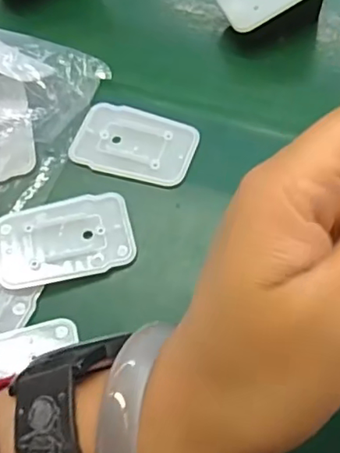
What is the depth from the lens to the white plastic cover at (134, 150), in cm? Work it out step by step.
Edges: (79, 127), (191, 163)
Real span parallel to the image plane ≈ 6.9 cm
Apparent span = √((191 − 79)² + (163 − 127)²) = 118 px
Focal length ≈ 560 px
Depth = focal length × real span ÷ apparent span = 560 × 6.9 ÷ 118 = 32.7 cm
